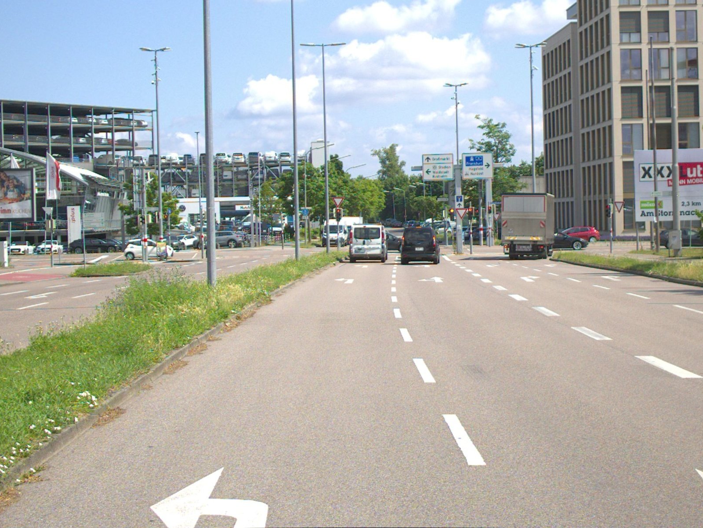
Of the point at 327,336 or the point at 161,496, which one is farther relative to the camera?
the point at 327,336

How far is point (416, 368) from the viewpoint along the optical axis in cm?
1824

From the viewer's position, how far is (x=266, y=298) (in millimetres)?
32226

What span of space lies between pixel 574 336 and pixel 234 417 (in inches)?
454

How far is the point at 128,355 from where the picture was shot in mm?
16100

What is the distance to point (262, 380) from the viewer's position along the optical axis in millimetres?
16501

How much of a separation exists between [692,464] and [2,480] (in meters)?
4.70

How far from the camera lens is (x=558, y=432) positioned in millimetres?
12218

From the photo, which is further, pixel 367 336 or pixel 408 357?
pixel 367 336

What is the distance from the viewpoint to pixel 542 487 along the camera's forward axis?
30.6 feet

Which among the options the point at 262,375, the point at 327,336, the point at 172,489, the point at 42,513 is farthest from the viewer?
the point at 327,336

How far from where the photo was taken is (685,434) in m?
12.1

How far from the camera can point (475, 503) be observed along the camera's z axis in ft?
29.2

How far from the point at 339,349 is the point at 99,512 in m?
12.1

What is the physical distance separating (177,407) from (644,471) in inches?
205

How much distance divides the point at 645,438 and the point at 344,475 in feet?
9.94

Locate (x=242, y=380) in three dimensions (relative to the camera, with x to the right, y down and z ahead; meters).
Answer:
(-1.19, 1.26, 16.48)

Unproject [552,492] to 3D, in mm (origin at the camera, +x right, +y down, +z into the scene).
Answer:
(1245, 1405, 9320)

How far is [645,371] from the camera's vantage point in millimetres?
17776

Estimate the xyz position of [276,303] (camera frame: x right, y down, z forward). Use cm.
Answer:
(-165, 86, 3305)

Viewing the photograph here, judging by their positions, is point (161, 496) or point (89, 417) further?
point (89, 417)

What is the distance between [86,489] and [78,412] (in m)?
2.27

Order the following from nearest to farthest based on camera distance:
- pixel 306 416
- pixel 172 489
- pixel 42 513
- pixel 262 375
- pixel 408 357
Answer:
pixel 42 513, pixel 172 489, pixel 306 416, pixel 262 375, pixel 408 357
